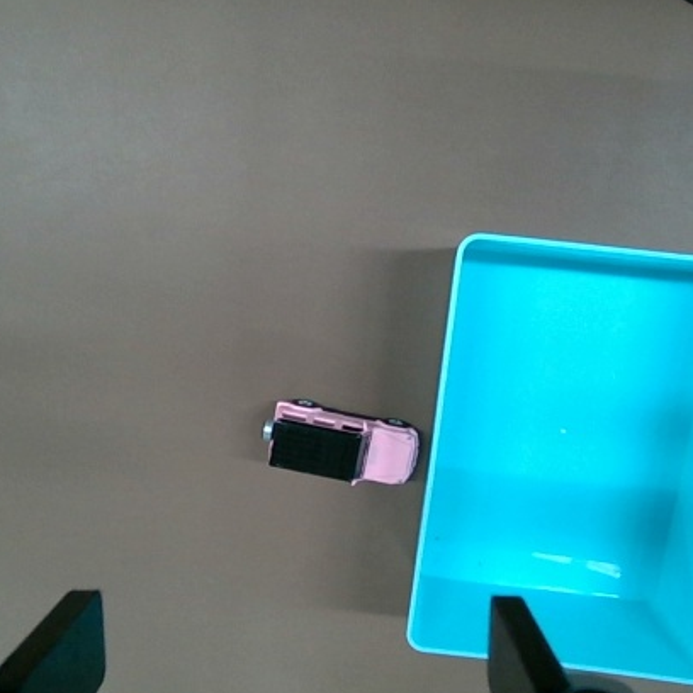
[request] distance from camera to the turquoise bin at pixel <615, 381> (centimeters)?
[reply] 53.1cm
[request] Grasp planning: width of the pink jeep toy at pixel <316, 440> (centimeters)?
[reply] 5.1cm
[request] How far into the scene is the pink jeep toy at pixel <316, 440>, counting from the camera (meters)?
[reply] 0.508m
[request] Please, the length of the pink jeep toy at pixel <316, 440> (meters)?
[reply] 0.122m
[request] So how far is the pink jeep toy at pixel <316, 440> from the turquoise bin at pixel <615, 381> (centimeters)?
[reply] 24.6cm
